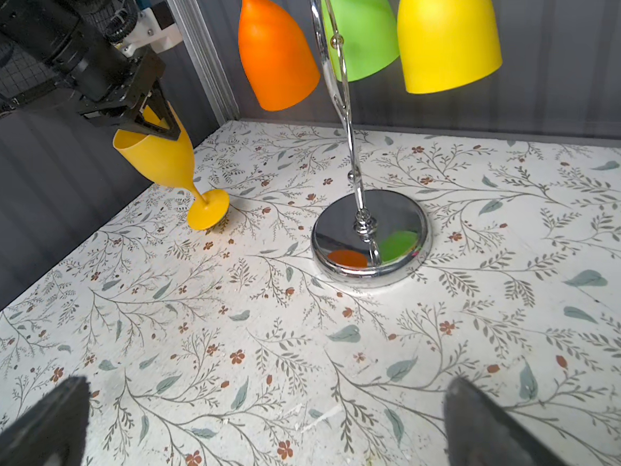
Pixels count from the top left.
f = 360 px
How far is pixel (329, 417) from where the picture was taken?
Roughly 13.5in.
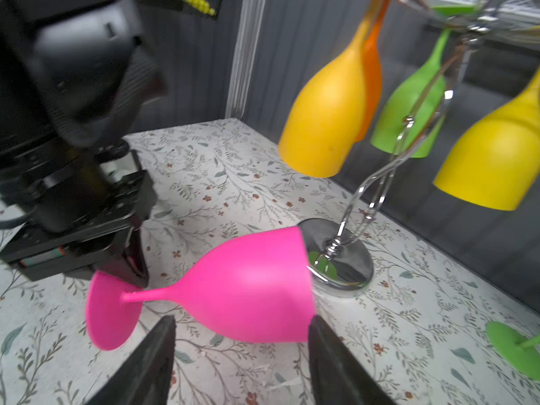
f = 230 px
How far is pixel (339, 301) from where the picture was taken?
Roughly 14.1in.
